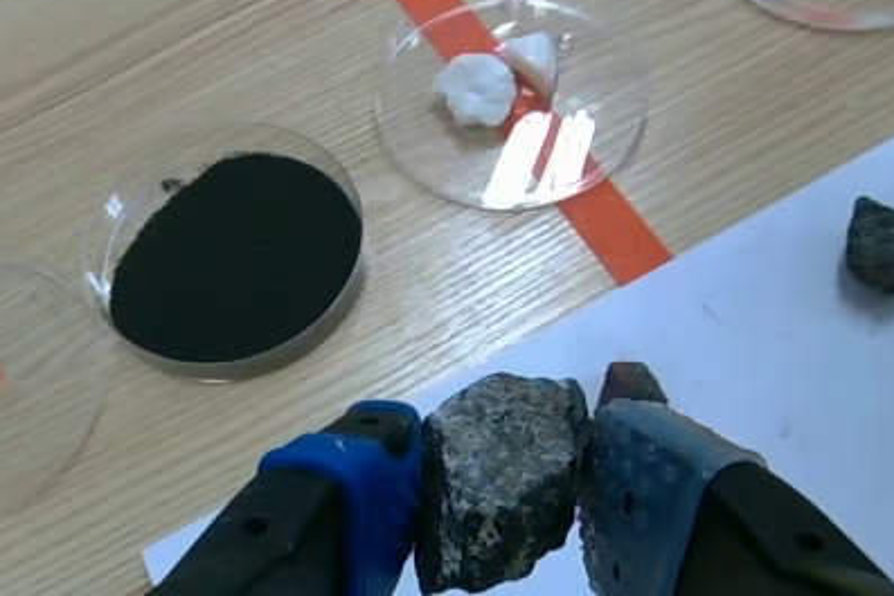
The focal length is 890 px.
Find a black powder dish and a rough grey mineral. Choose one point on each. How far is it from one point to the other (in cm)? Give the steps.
Black powder dish: pixel (239, 275), depth ≈ 27.8 cm
Rough grey mineral: pixel (503, 448), depth ≈ 13.1 cm
Difference in the image plane ≈ 8.4 cm
Depth difference = 27.8 - 13.1 = 14.7 cm
Straight-line distance = √(difference in the image plane² + depth difference²) = √(8.4² + 14.7²) = 16.9 cm
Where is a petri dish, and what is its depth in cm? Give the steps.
Location: (568, 145)
Opposite edges: (389, 154), (637, 50)
Span in the image = √((637 - 389)² + (154 - 50)²) = 269 px
Actual span ≈ 9.4 cm
Distance from the camera = focal length × actual span / span in the image = 890 × 9.4 / 269 = 31.1 cm
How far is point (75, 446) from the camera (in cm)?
26.5
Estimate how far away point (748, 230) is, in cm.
27.6
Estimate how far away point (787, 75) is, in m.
0.297
